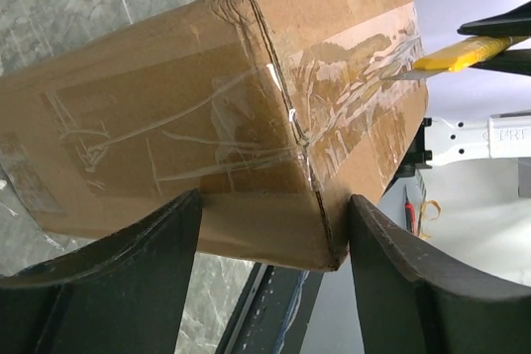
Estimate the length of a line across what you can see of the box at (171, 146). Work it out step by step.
Actual size ≈ 26.2 cm
Endpoints: (9, 176), (426, 99)
Size in the image = √((426 − 9)² + (176 − 99)²) = 424 px
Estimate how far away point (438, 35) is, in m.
0.742
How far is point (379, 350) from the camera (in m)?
0.092
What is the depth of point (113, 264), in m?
0.080
